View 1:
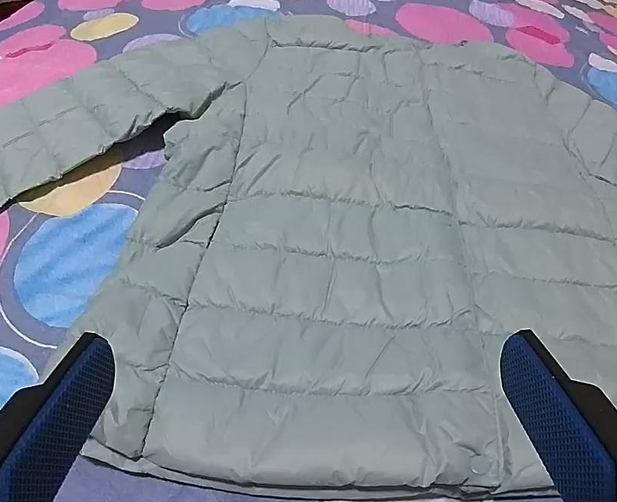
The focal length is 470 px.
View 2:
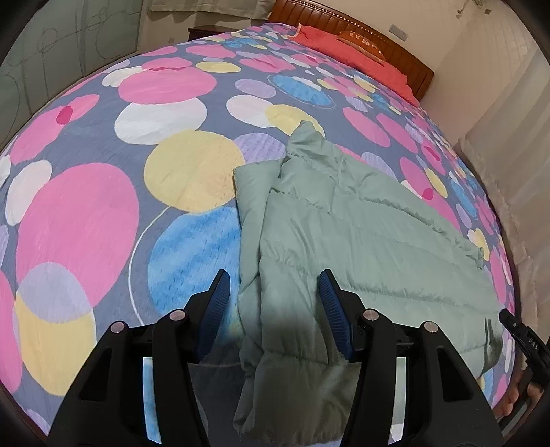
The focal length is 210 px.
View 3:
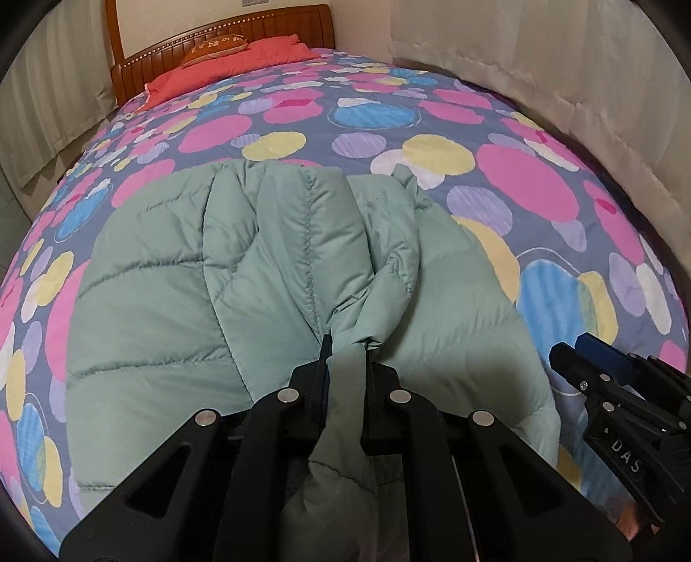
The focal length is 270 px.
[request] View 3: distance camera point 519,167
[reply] About 30.2 cm from the camera.
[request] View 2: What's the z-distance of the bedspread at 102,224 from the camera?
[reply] I'd estimate 13.1 cm.
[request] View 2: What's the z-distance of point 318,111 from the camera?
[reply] The depth is 35.4 cm.
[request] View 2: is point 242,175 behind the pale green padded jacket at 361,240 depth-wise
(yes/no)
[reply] yes
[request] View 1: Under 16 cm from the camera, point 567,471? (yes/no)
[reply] yes
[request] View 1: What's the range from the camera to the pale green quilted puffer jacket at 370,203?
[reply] It's about 33.9 cm away.
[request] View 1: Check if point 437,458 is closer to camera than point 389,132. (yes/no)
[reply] yes
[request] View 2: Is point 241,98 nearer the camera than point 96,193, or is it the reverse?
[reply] It looks like point 96,193 is nearer.
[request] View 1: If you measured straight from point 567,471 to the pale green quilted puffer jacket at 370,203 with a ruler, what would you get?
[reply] ~27.7 cm
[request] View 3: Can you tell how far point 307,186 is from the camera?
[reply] Roughly 13.0 cm from the viewpoint.
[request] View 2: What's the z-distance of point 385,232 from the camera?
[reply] The depth is 16.7 cm.
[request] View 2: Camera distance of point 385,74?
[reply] Its depth is about 100.2 cm.
